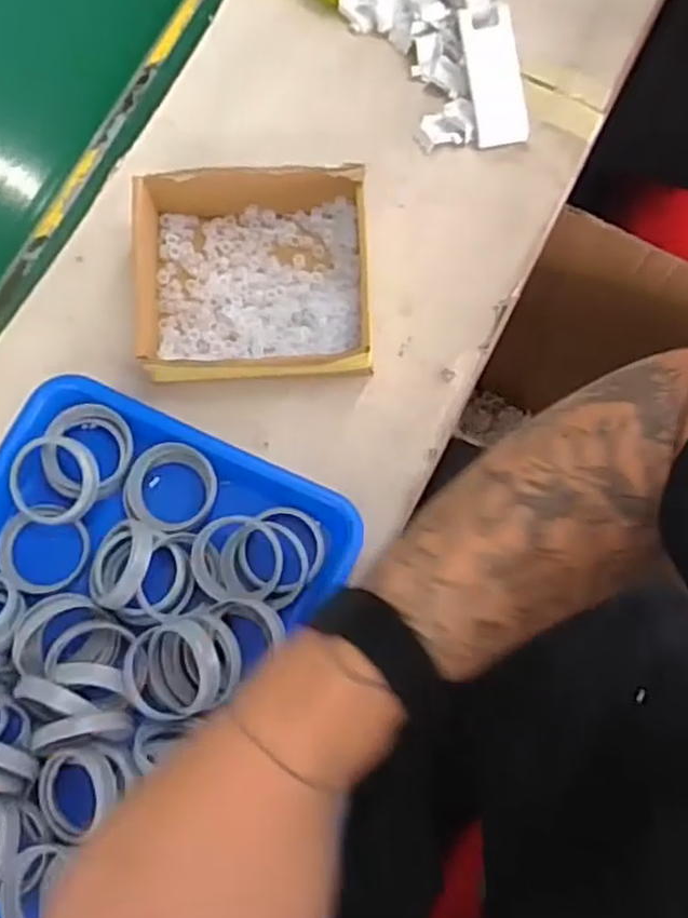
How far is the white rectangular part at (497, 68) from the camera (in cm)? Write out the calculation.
Opposite edges: (484, 9), (504, 147)
Physical size: about 10.6 cm
Size in pixels = sqrt((504 - 484)^2 + (147 - 9)^2) = 139 px
Focal length: about 760 px
Distance from the camera = focal length * physical size / size in pixels = 760 * 10.6 / 139 = 58.0 cm
